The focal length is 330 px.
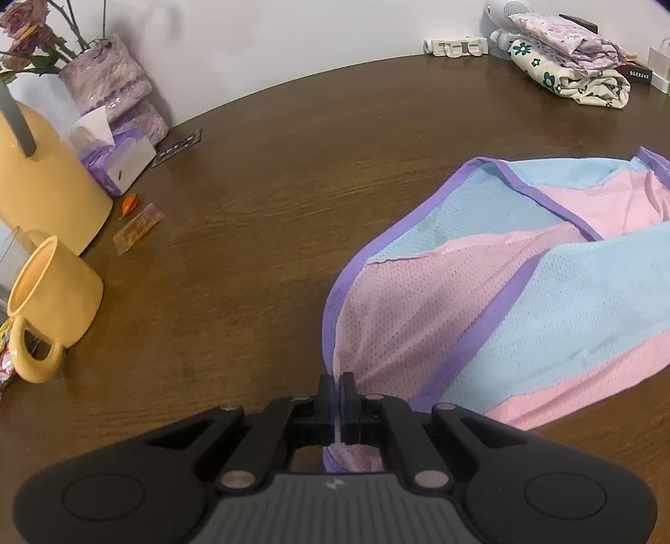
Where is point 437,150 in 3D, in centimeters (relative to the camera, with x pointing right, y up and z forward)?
(9.2, 11.1, 27.4)

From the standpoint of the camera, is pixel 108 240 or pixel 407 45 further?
pixel 407 45

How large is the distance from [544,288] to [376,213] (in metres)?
0.13

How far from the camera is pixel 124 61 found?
1.235ft

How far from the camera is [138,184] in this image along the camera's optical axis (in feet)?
1.36

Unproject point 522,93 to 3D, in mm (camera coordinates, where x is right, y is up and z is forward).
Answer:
(236, 235, 325)

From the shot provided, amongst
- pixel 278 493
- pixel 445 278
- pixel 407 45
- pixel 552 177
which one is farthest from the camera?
pixel 407 45

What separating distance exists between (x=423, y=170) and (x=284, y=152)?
0.505 feet

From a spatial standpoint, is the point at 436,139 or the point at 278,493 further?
the point at 436,139

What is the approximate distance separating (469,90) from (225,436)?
1.422ft

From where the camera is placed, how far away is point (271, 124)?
0.39 m

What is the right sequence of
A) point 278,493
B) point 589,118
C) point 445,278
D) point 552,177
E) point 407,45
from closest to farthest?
point 278,493, point 445,278, point 552,177, point 589,118, point 407,45

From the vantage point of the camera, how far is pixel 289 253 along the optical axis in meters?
0.24

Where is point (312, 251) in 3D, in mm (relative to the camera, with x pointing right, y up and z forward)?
(-16, 15, 233)

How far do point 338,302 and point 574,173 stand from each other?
22.9 centimetres

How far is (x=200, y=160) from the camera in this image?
389 millimetres

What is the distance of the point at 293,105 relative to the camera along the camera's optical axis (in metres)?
0.42

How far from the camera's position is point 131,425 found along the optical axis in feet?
0.59

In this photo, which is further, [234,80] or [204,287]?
[234,80]

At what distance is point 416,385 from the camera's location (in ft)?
0.50

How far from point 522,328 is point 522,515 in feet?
0.45

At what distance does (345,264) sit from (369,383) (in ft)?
0.28

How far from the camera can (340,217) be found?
0.813ft
